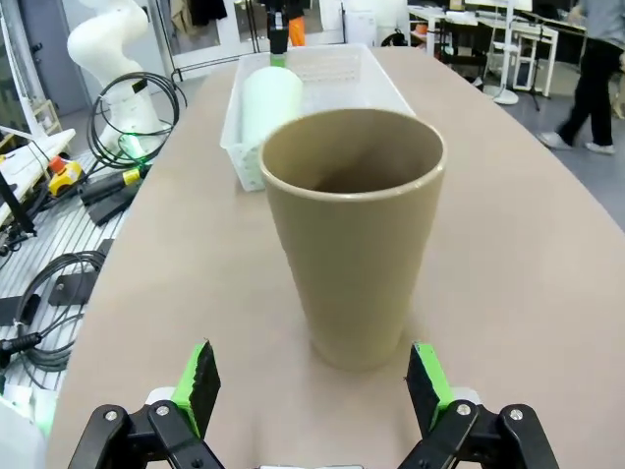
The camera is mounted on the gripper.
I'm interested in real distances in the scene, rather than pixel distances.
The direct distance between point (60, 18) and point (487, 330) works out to 5023 millimetres.
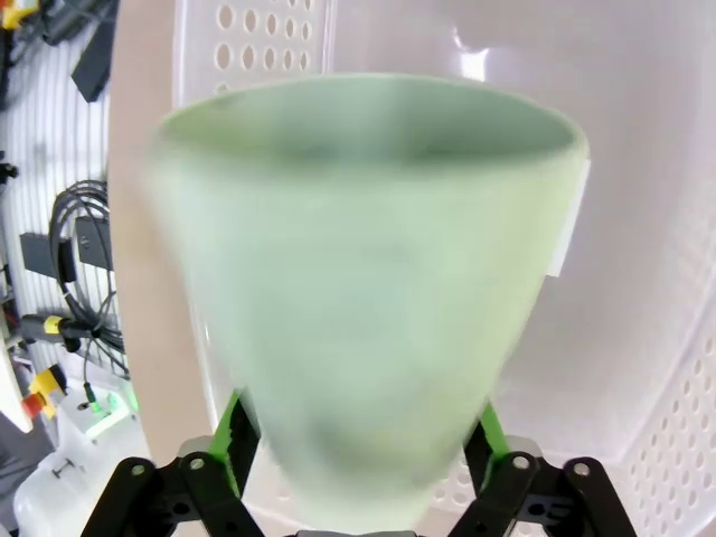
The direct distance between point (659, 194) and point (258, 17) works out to 170 millimetres.
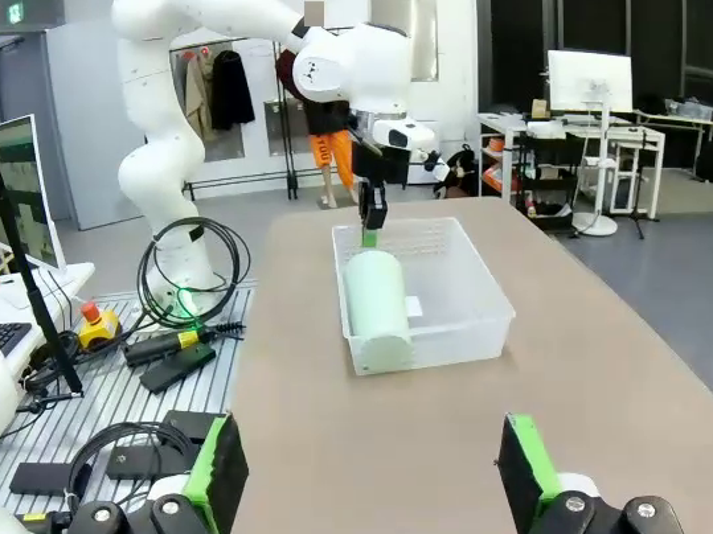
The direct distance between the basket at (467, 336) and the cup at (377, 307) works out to 117 millimetres.
